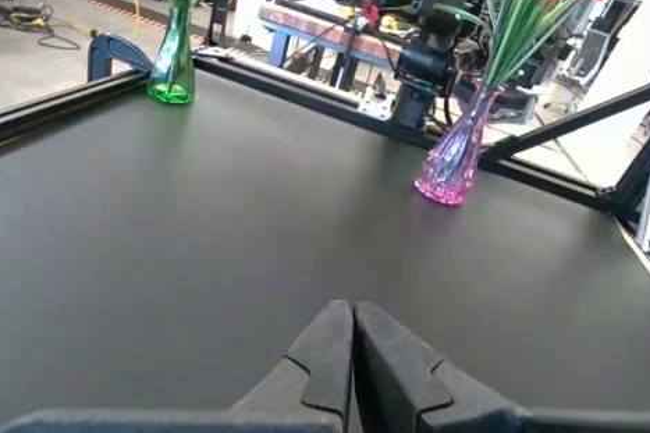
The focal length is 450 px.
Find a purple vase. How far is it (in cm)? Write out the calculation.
Pixel: (444, 180)
Edges: (434, 201), (491, 86)
Span in pixels = √((491 - 434)² + (201 - 86)²) = 128 px
Real span ≈ 14.3 cm
Distance = focal length × real span / span in pixels = 450 × 14.3 / 128 = 50.3 cm
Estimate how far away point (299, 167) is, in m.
0.533
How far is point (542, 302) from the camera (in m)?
0.431
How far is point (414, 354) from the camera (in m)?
0.076
